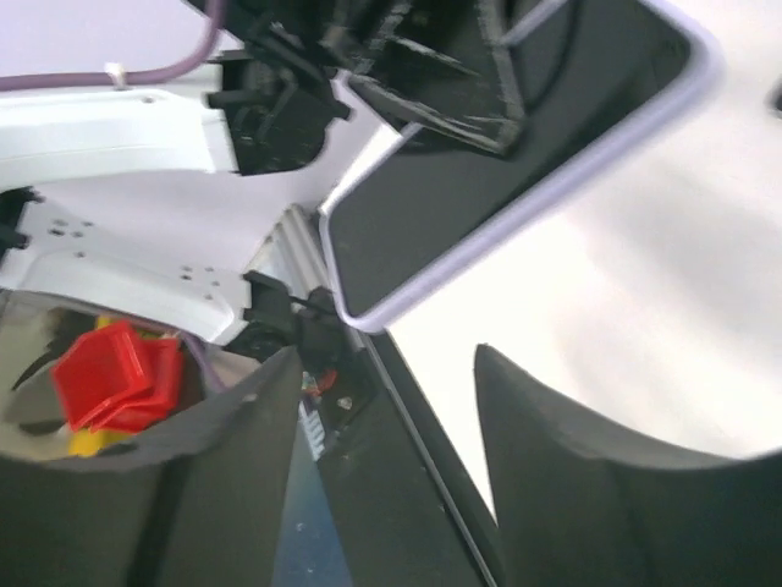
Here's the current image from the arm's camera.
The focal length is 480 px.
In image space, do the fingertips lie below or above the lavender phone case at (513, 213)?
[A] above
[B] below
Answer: B
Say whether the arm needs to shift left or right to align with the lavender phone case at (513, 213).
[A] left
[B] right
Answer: B
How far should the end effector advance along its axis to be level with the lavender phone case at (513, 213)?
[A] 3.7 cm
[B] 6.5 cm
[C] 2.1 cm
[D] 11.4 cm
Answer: A
